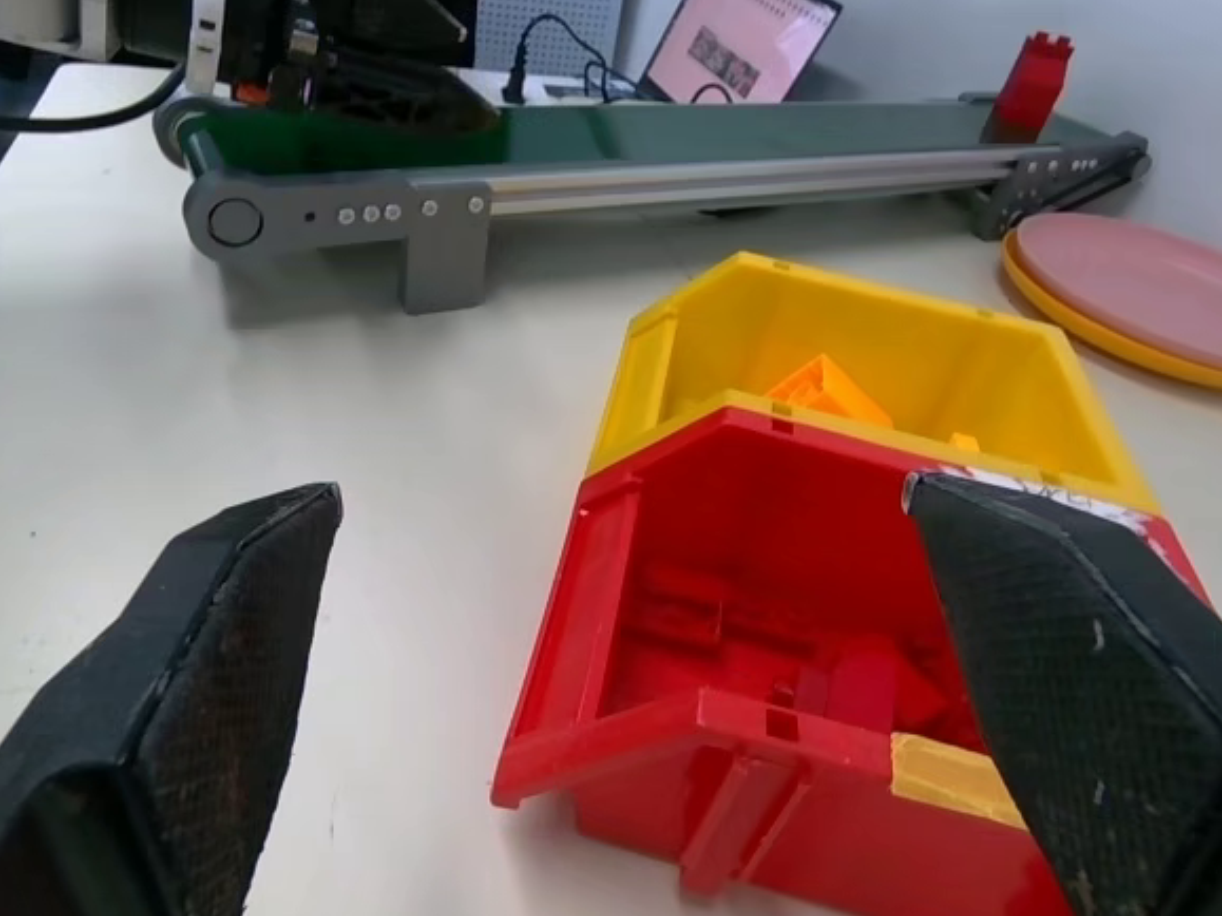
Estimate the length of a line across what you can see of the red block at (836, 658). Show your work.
Actual size ≈ 12.1 cm
Edges: (779, 888), (888, 450)
Size in pixels = √((888 − 779)² + (888 − 450)²) = 451 px
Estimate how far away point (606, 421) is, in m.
0.305
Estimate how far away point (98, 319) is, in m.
0.367
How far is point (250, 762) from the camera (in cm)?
7.3
